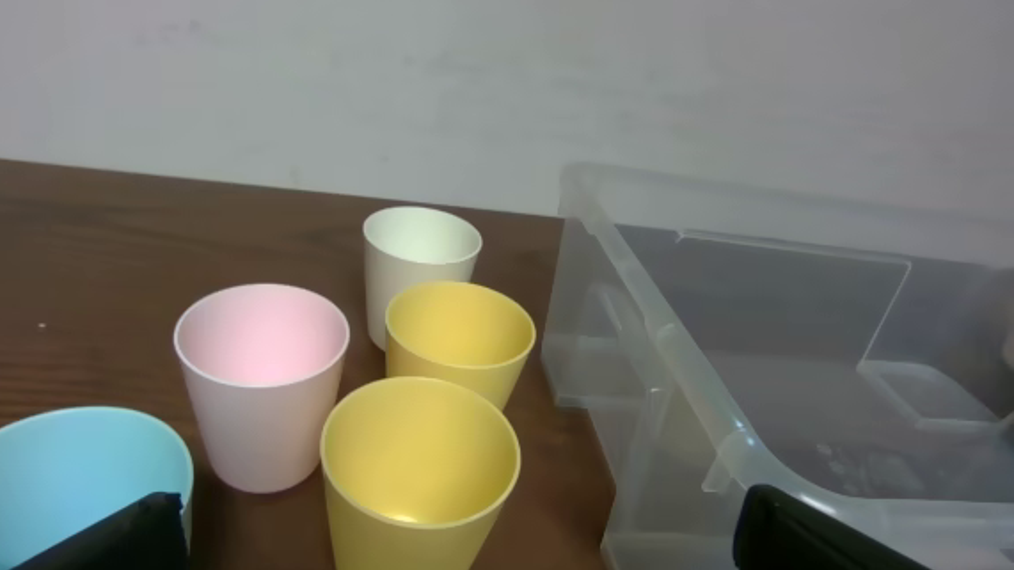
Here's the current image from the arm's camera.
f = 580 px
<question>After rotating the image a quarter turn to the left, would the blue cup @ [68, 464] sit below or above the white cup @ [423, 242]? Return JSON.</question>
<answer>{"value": "below"}</answer>
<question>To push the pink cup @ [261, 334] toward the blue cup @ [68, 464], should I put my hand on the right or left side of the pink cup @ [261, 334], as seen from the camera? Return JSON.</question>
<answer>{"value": "right"}</answer>
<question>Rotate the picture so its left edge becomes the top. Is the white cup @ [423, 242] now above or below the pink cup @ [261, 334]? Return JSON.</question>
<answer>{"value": "below"}</answer>
